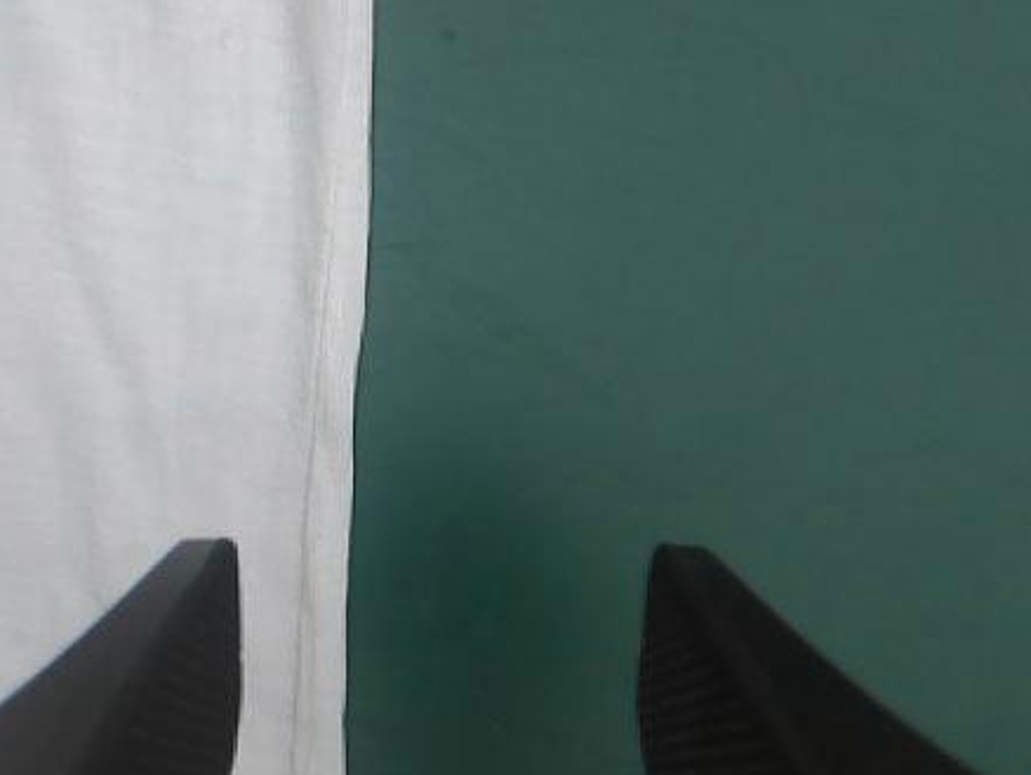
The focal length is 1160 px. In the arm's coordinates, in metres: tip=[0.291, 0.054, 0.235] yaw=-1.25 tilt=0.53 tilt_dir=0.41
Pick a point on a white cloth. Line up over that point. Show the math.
White cloth: pixel (24, 69)
Where the gripper would land: (463, 562)
Gap right in the picture ≈ -0.110 m
Gap up in the picture ≈ 0.117 m
Picture right, in the arm's axes = (cos(yaw), sin(yaw)) = (cos(-1.25), sin(-1.25)) = (0.315, -0.949)
Picture up, in the arm's axes = (-sin(yaw), cos(yaw)) = (0.949, 0.315)
Move = gap right * picture right + gap up * picture up = -0.110 * (0.315, -0.949) + 0.117 * (0.949, 0.315) = (0.076, 0.141) m
Target = tip + move = (0.291, 0.054) + (0.076, 0.141) = (0.367, 0.195) m
Distance to move = sqrt(0.076^2 + 0.141^2) = 0.160 m
Lined up before moving (within 0.02 m)? 0.160 >= 0.02, so no
